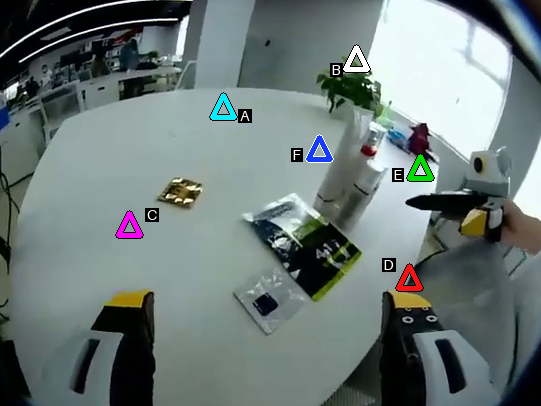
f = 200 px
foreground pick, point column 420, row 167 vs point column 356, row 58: point column 420, row 167
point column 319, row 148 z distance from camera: 563 mm
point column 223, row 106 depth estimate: 712 mm
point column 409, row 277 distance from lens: 275 mm
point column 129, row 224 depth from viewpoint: 235 mm
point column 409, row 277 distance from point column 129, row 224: 470 mm
